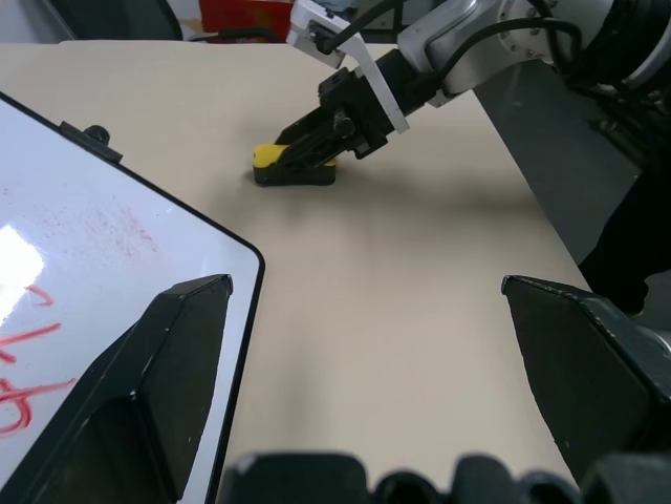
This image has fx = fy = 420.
Query: Let me know the depth of point (199, 336). I need it in centimetres. Roughly is fine. Write numbers in words.
Result: eight centimetres
Query: Is distance camera to point (634, 480) smaller than 2 centimetres? Write 1 for yes and 0 for no.
Result: 0
Query: Figure out the depth difference between point (373, 225) and the closer point (347, 39)
I need it in centimetres. Roughly is fine. Write numbers in words.
Result: six centimetres
Query: Pick the nearer of point (169, 437) and point (364, 190).
Result: point (169, 437)
Query: Work out how far point (622, 336) is from the camera's viewpoint. I need it in centimetres. Roughly is fine. Write numbers in words.
Result: seven centimetres
Query: Can you estimate how far point (364, 190) is from point (199, 336) (centimetres)? Roughly is fine. Write numbers in words.
Result: twenty-nine centimetres
